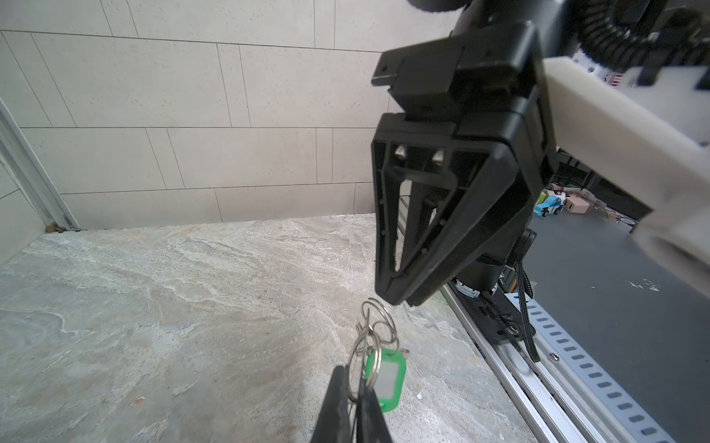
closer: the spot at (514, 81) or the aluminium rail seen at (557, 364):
the spot at (514, 81)
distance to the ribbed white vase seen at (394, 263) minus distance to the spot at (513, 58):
no ribbed white vase in this image
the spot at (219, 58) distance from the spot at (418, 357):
57.0 centimetres
